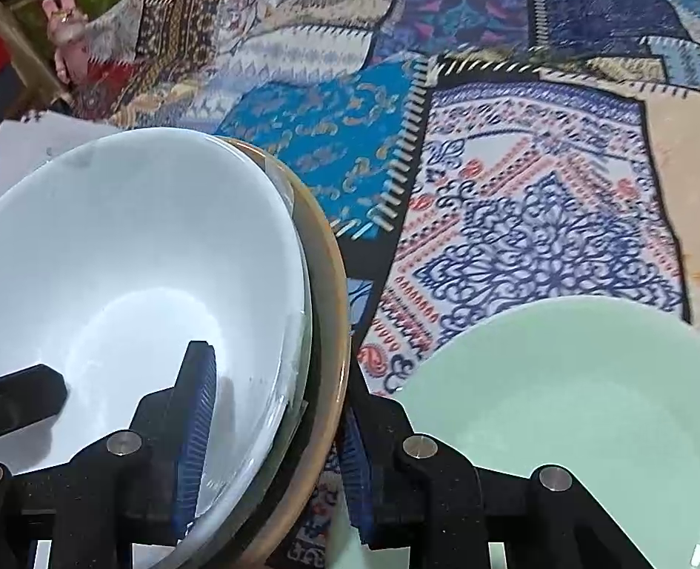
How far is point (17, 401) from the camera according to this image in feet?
0.38

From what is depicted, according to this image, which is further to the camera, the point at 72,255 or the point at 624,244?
the point at 624,244

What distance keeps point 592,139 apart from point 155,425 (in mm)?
304

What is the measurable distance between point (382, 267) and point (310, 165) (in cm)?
9.9

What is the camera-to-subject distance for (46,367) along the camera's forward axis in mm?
129

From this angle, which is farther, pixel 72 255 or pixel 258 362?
pixel 72 255

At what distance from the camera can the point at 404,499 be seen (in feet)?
0.24

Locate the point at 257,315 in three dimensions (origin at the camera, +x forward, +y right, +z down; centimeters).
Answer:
(12.6, -2.6, 0.9)

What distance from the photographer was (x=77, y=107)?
2.547ft

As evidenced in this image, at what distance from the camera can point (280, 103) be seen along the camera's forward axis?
357 mm

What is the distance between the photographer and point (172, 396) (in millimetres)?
92

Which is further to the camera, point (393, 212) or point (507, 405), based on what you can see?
point (393, 212)

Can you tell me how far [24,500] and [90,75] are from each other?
988 mm

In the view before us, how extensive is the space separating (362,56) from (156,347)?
1.520ft

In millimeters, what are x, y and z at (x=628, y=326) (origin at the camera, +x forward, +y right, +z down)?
(176, 125, 20)

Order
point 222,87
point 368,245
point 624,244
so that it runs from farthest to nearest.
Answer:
1. point 222,87
2. point 368,245
3. point 624,244

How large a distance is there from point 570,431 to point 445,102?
24.1 cm

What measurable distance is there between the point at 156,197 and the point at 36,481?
0.10m

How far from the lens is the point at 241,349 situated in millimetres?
131

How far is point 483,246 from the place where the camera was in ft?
0.77

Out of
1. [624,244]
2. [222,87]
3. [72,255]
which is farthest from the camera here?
[222,87]

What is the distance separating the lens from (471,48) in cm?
45.9

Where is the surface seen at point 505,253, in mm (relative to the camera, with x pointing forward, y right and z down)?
(227, 81, -14)
